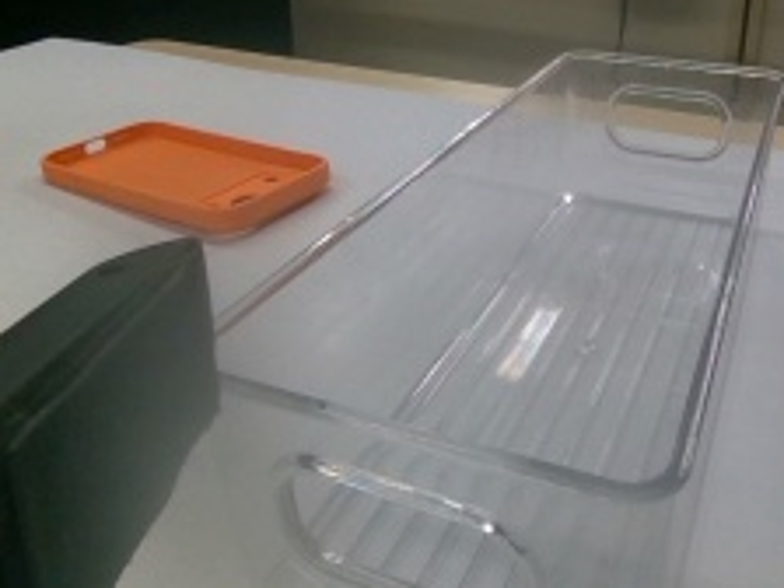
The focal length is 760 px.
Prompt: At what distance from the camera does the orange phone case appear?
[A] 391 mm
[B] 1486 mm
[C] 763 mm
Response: [A]

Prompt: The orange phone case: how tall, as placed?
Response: 16 mm

